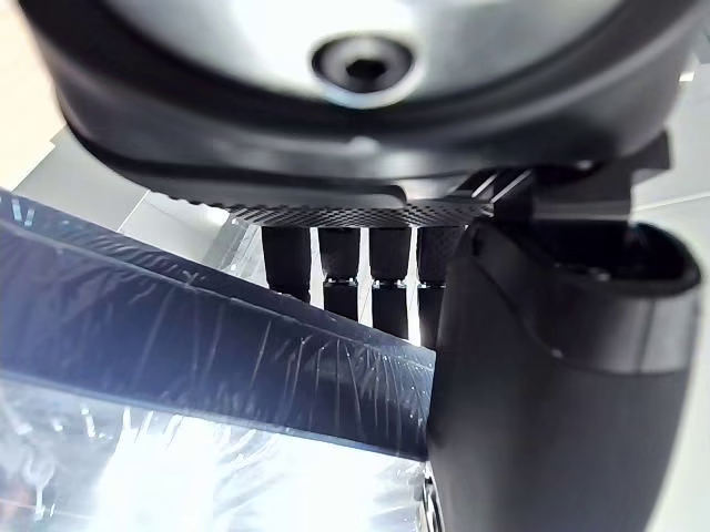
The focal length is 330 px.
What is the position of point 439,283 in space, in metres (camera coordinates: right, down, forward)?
(0.027, -0.001, 0.128)

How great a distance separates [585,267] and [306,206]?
49mm

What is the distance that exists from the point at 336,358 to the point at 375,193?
0.047 meters

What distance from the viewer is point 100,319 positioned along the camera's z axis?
63mm

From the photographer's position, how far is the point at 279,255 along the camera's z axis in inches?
5.02

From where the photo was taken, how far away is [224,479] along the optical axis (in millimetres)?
68

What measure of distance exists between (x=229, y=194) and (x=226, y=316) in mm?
31

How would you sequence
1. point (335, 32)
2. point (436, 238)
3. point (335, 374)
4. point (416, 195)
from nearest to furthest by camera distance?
point (335, 32) → point (416, 195) → point (335, 374) → point (436, 238)

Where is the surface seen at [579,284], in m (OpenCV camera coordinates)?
(0.025, 0.000, 0.040)

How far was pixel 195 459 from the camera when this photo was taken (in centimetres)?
6.5

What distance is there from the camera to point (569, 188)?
49mm

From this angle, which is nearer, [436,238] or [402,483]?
[402,483]

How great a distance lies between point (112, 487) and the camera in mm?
63

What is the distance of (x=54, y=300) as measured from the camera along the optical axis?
0.060 metres

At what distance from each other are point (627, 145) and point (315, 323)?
7.3 centimetres

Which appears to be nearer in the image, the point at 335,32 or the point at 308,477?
the point at 335,32

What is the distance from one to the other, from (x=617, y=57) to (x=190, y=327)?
0.083 meters

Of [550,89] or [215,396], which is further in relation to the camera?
[215,396]

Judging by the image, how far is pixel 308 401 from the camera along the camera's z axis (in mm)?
74

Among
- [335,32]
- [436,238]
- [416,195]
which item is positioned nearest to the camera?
[335,32]

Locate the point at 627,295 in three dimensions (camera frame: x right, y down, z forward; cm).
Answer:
(2.9, 0.1, 3.8)

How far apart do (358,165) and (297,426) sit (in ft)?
0.173

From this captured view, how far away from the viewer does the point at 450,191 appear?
0.059 metres
